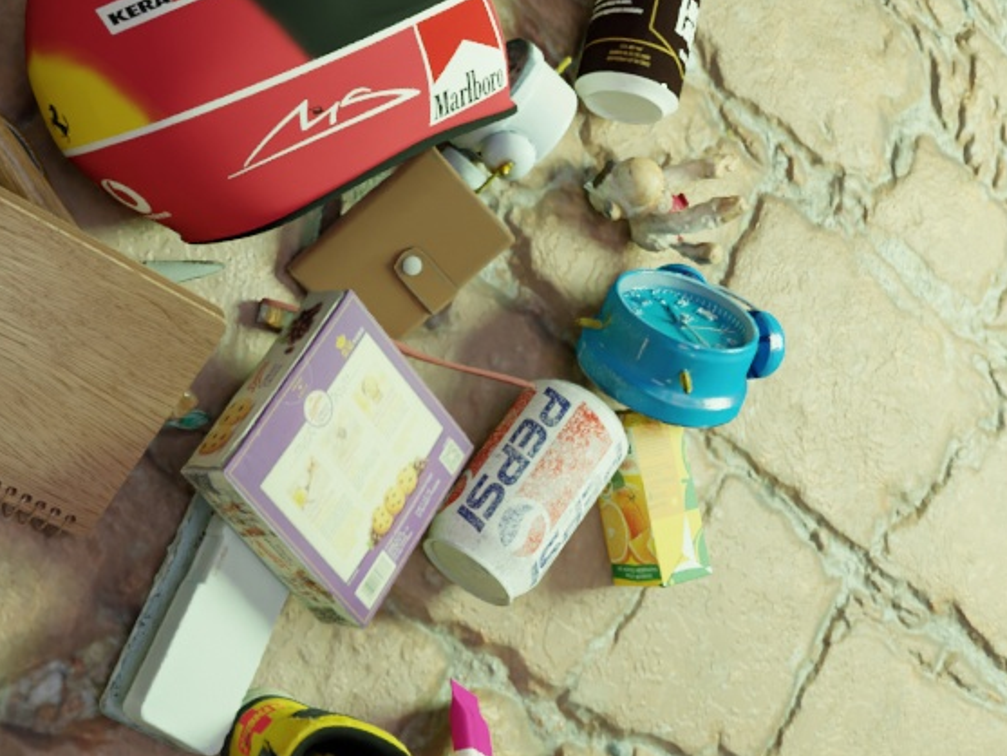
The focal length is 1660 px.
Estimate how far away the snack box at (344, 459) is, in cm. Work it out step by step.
Edge pixels: (404, 354), (252, 552)
Actual size across the view ≈ 14.8 cm
Apparent size = √((404 − 252)² + (552 − 354)²) = 250 px
Depth = focal length × actual size ÷ apparent size = 1660 × 14.8 ÷ 250 = 98.3 cm
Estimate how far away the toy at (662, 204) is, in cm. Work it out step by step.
Edge pixels: (589, 202), (747, 205)
Actual size across the view ≈ 10.9 cm
Apparent size = √((747 − 589)² + (205 − 202)²) = 158 px
Depth = focal length × actual size ÷ apparent size = 1660 × 10.9 ÷ 158 = 114.5 cm
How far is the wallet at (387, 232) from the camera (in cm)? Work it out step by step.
Edge pixels: (311, 295), (455, 170)
Actual size across the view ≈ 12.0 cm
Apparent size = √((455 − 311)² + (295 − 170)²) = 191 px
Depth = focal length × actual size ÷ apparent size = 1660 × 12.0 ÷ 191 = 104.3 cm
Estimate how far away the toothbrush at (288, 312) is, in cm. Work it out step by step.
Edge pixels: (251, 317), (529, 381)
Actual size across the view ≈ 17.9 cm
Apparent size = √((529 − 251)² + (381 − 317)²) = 285 px
Depth = focal length × actual size ÷ apparent size = 1660 × 17.9 ÷ 285 = 104.3 cm
